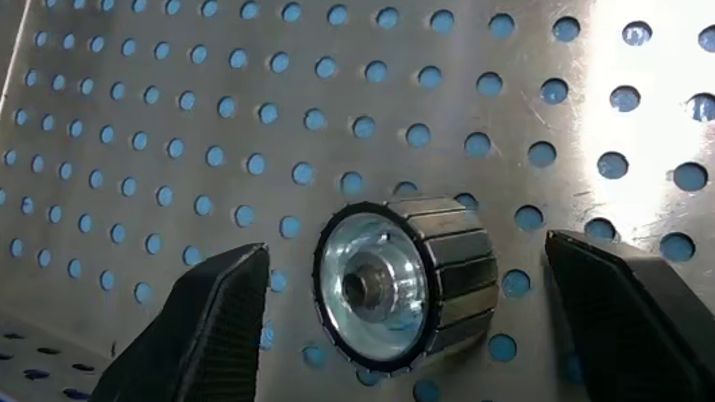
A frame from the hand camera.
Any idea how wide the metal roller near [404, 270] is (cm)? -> 3.9
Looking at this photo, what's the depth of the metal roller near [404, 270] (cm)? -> 10.0
